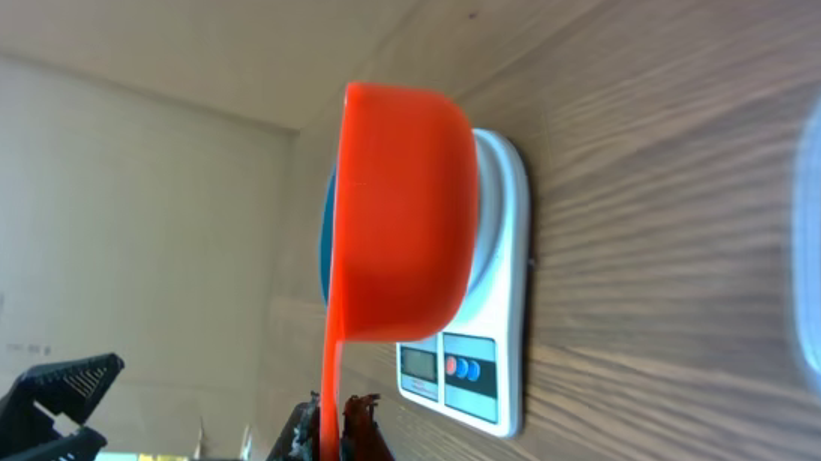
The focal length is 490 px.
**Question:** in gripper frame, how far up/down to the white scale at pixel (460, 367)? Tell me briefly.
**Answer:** Move the gripper 5.9in down.

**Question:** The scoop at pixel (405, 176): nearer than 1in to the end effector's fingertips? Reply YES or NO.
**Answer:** NO

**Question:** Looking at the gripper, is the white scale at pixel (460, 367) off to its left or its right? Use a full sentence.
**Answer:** From the hand's current position, the white scale at pixel (460, 367) is to the right.

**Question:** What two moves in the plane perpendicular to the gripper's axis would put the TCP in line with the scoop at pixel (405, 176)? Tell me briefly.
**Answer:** Move the gripper 0.5in right and 1.8in up.

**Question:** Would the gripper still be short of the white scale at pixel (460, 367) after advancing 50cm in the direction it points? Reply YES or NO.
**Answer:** NO

